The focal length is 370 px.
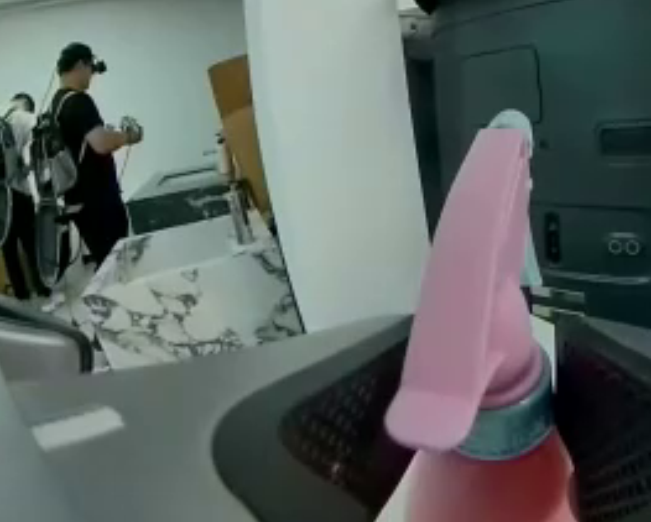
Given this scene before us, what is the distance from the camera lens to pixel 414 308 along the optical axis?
74.5 cm

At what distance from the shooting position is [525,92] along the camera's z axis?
45.3cm

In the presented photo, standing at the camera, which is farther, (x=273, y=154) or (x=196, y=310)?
(x=196, y=310)

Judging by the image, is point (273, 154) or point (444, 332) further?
point (273, 154)

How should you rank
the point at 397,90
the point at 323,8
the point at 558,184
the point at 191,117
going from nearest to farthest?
the point at 558,184
the point at 323,8
the point at 397,90
the point at 191,117

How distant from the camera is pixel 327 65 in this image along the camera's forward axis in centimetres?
56.2

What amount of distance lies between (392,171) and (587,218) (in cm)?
34.5

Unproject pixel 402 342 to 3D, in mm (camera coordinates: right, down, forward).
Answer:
(17, 20, 93)

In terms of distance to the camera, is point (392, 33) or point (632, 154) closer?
point (632, 154)

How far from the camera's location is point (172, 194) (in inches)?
66.86

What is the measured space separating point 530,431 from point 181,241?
1237 mm

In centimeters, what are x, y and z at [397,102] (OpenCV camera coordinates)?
(11.2, -27.3, 61.6)

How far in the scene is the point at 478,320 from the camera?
6.7cm

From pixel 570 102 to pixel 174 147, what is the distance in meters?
4.194

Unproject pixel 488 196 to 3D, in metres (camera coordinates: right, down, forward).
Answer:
(0.035, -0.013, 0.078)

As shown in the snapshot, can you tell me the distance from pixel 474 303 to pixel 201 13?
4622 mm

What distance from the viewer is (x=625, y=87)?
0.331 metres

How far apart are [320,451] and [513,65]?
56.3 cm

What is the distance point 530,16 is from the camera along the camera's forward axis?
39.6 centimetres

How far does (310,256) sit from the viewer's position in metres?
0.653

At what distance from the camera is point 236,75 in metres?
1.513

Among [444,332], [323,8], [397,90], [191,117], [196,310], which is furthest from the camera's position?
[191,117]

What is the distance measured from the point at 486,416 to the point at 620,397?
3.3 centimetres
